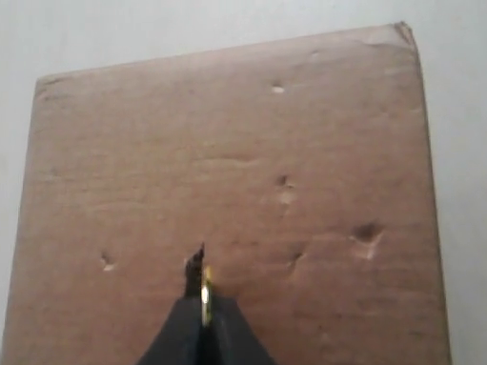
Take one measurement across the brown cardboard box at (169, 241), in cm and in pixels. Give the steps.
Real span: about 13.1 cm
Endpoints: (17, 241), (436, 241)
Apparent span = 436 - 17 = 419 px
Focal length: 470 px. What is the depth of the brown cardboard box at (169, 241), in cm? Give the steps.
Distance = focal length * real span / apparent span = 470 * 13.1 / 419 = 14.7 cm
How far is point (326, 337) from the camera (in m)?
0.12
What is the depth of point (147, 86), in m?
0.16
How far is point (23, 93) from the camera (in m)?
0.32
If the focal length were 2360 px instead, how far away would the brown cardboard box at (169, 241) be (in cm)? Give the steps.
Distance = focal length * real span / apparent span = 2360 * 13.1 / 419 = 73.8 cm
